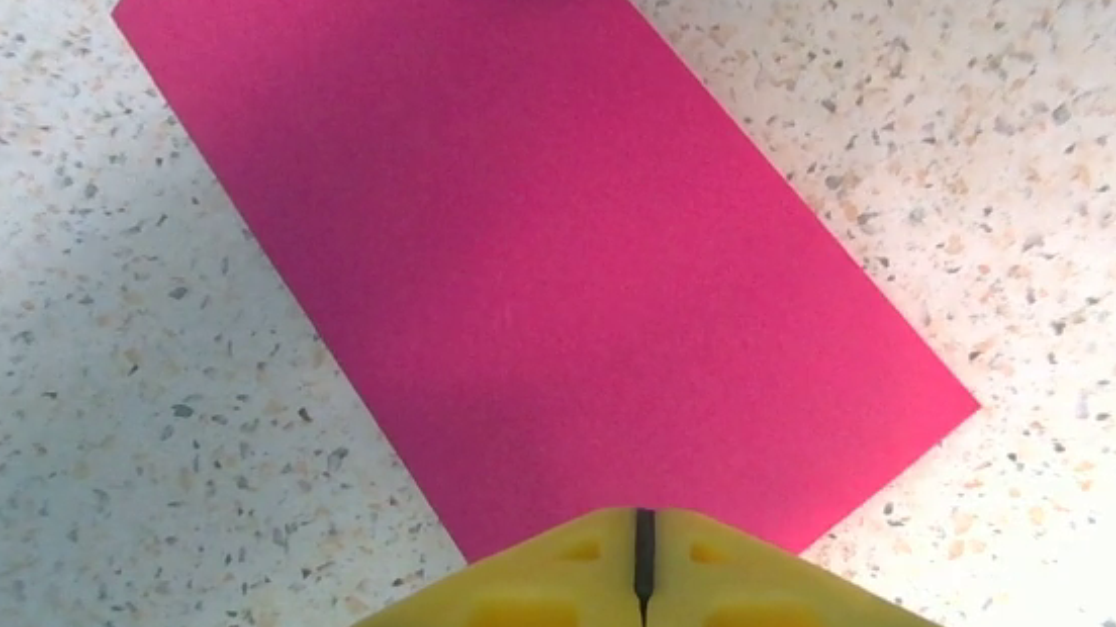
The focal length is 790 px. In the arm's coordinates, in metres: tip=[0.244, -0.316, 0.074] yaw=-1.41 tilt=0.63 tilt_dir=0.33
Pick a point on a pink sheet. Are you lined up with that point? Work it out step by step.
Pink sheet: pixel (571, 290)
Where the gripper would land if lowered straight down: (688, 484)
Gap right in the picture ~ -0.024 m
Gap up in the picture ~ 0.039 m
Picture right, in the arm's axes = (cos(yaw), sin(yaw)) = (cos(-1.41), sin(-1.41)) = (0.160, -0.987)
Picture up, in the arm's axes = (-sin(yaw), cos(yaw)) = (0.987, 0.160)
Move = gap right * picture right + gap up * picture up = -0.024 * (0.160, -0.987) + 0.039 * (0.987, 0.160) = (0.035, 0.030) m
Target = tip + move = (0.244, -0.316) + (0.035, 0.030) = (0.279, -0.286) m
Length of the move = sqrt(0.035**2 + 0.030**2) = 0.046 m
Lined up (within 0.02 m)? 0.046 >= 0.02, so no
